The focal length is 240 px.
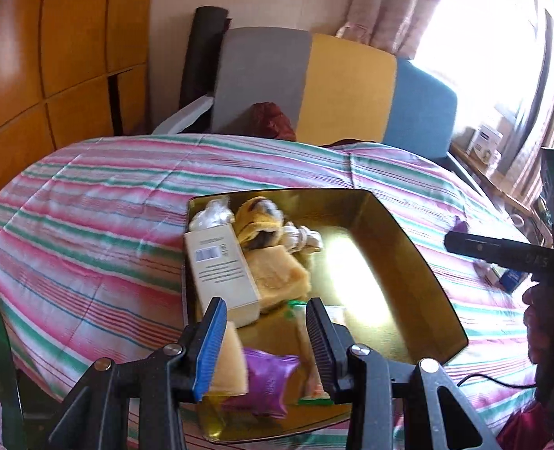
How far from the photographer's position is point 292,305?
9.05 inches

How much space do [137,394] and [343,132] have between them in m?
1.06

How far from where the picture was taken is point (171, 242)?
30.2cm

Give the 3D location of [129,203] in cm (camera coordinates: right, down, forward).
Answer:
(-24.3, -3.9, 34.5)

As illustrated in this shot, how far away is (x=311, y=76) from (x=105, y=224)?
35.97 inches

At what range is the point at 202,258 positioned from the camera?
0.22 metres

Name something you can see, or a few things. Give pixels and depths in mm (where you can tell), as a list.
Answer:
- crumpled clear bag (210, 215)
- gold tray (407, 248): 288 mm
- striped tablecloth (87, 216): 310 mm
- yellow knitted toy (257, 216): 269 mm
- white box (224, 272): 213 mm
- white knotted cloth (304, 236): 294 mm

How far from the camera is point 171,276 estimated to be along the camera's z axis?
0.26 meters

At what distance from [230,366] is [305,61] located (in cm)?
104.1

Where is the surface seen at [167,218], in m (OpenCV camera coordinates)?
(-0.162, -0.011, 0.332)

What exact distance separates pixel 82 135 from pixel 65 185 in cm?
56.8

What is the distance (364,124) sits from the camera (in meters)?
0.93

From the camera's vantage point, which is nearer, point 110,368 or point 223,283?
point 110,368

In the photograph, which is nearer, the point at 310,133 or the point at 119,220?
the point at 119,220

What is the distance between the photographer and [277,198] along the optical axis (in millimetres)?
335

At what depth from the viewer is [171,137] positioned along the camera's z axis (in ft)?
1.70

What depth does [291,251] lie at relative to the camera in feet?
0.97

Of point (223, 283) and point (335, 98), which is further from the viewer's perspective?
point (335, 98)
